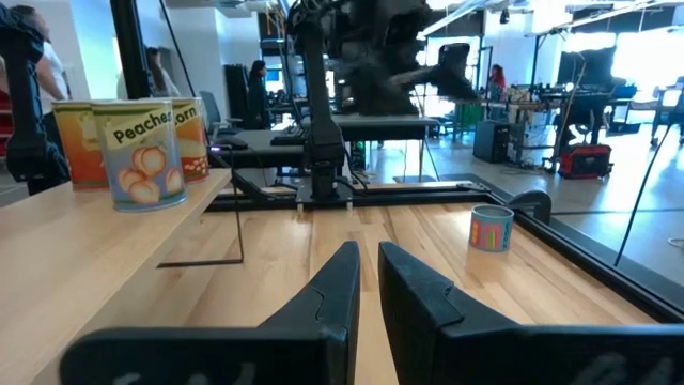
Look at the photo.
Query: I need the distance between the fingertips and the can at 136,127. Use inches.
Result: around 11.0 inches
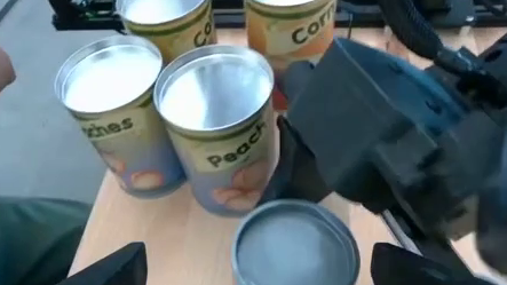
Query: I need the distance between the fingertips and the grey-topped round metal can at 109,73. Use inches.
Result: around 7.0 inches
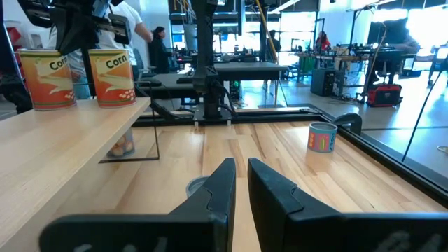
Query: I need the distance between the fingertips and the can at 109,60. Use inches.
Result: around 14.2 inches
